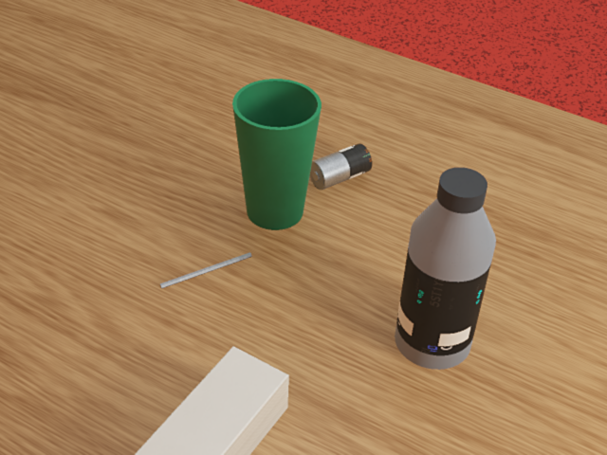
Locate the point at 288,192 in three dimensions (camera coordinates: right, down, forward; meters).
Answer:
(-0.012, -0.027, 0.730)

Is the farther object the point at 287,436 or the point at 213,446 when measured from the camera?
the point at 287,436

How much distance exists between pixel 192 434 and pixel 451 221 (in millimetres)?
207

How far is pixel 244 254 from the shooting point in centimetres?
73.2

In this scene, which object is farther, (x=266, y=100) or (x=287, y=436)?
(x=266, y=100)

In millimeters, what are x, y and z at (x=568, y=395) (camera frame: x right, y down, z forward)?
(184, 117, 644)

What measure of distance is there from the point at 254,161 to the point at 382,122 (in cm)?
20.6

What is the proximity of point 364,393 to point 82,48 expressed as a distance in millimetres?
507

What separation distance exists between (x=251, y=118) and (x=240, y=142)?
35 mm

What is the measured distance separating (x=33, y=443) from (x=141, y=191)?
256 mm

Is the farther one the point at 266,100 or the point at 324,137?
the point at 324,137

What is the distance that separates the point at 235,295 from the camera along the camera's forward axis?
27.72 inches

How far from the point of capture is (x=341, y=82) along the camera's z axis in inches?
36.34

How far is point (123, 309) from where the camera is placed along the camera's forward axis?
69.0 cm

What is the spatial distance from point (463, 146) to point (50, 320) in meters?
0.399

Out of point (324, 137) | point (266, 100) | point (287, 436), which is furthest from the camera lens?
point (324, 137)

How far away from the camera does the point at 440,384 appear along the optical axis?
0.648m

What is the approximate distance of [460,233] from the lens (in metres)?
0.583

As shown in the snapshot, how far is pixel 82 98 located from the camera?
2.912ft

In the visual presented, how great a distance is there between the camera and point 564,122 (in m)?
0.886

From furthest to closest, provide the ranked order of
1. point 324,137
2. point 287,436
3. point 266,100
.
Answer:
point 324,137, point 266,100, point 287,436

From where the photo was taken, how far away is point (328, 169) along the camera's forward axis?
784 mm

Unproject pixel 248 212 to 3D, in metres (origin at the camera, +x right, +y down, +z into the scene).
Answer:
(-0.045, -0.012, 0.762)
